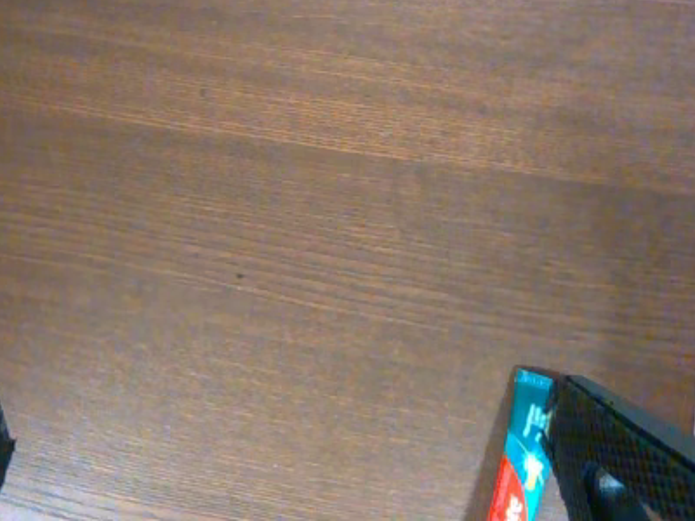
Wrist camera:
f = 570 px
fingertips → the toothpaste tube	292 millimetres
